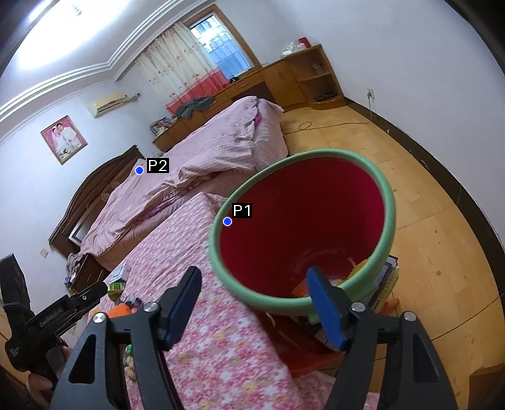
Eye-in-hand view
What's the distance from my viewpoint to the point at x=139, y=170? about 230.0 centimeters
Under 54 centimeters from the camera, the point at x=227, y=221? yes
